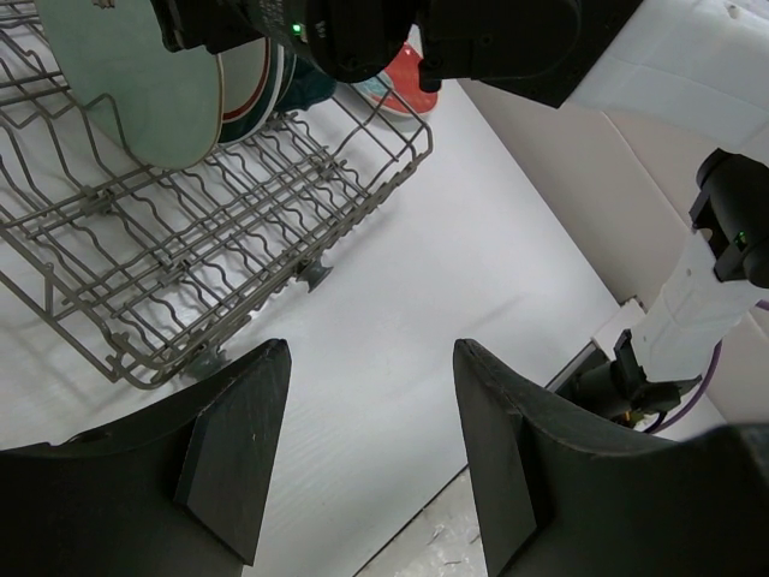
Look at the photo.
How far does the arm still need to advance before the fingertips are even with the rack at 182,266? roughly 7.2 in
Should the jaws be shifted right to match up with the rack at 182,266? nope
